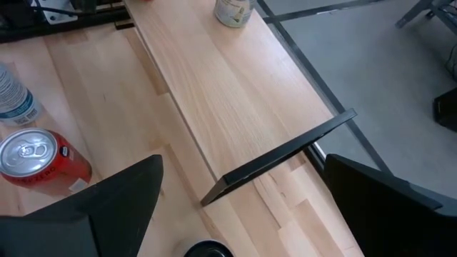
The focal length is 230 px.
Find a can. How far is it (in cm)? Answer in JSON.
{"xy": [45, 167], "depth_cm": 24.1}
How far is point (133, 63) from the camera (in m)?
0.46
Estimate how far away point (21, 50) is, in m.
0.41
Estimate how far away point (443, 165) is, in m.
1.69
